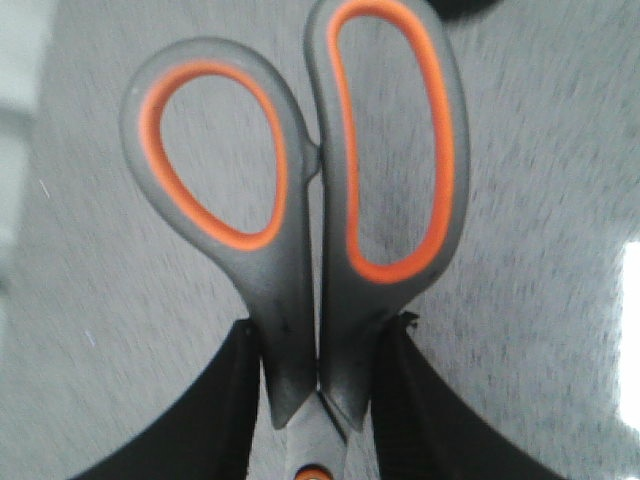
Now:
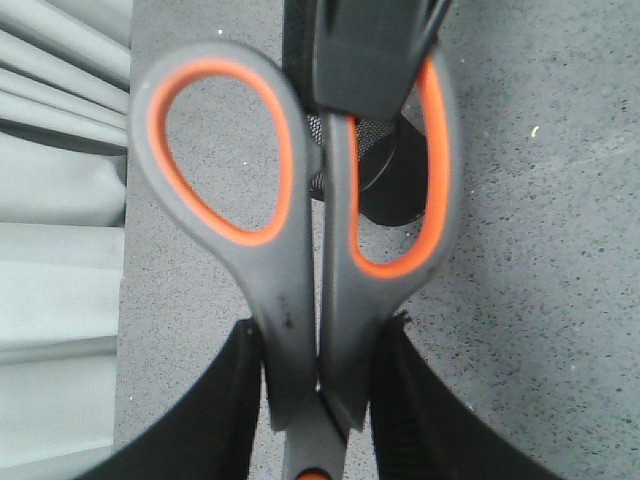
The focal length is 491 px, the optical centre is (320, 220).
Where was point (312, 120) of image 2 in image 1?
moved
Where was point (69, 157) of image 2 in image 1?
out of view
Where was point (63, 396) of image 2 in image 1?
out of view
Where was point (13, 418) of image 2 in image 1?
out of view
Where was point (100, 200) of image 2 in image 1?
out of view
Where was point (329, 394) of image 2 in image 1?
moved
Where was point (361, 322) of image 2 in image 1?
moved
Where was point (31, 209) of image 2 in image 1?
out of view
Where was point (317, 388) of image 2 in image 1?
moved
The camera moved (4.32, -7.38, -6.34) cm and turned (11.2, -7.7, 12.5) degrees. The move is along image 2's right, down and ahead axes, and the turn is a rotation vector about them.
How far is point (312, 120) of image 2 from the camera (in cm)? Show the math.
In image 1: it moved, so can't triangulate
Depth by eye ≈ 11.7 cm
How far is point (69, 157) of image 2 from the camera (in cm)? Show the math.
In image 1: out of view, so can't triangulate
Depth by eye ≈ 58.9 cm
